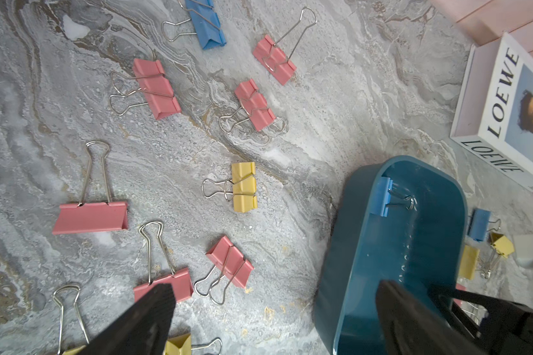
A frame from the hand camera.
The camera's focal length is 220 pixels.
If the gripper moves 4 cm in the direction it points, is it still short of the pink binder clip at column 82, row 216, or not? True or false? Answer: True
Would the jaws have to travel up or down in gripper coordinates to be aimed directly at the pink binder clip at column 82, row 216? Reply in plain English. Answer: Move the gripper down.
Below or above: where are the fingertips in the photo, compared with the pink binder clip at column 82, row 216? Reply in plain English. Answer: In the photo, the fingertips are below the pink binder clip at column 82, row 216.
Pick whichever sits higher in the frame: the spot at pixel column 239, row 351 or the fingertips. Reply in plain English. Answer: The fingertips are higher in the frame.
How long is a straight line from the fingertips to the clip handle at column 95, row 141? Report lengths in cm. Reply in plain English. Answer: Approximately 21.1 cm.
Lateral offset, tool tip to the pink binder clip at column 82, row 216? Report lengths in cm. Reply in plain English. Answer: Close to 17.0 cm to the left.
